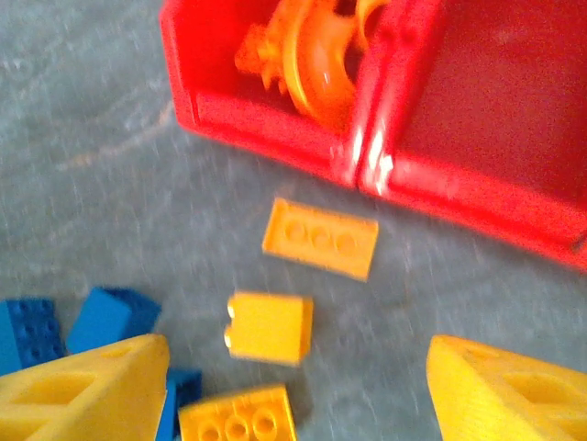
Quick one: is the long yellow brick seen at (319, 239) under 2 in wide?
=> yes
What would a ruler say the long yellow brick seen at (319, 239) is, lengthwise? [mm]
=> 64 mm end to end.
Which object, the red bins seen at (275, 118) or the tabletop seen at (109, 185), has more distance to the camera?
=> The tabletop is further.
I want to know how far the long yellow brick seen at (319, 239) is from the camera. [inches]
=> The long yellow brick seen at (319, 239) sits about 8.4 in away.
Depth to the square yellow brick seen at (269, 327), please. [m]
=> 0.189 m from the camera.
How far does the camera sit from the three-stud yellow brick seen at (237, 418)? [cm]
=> 19.3 cm from the camera.
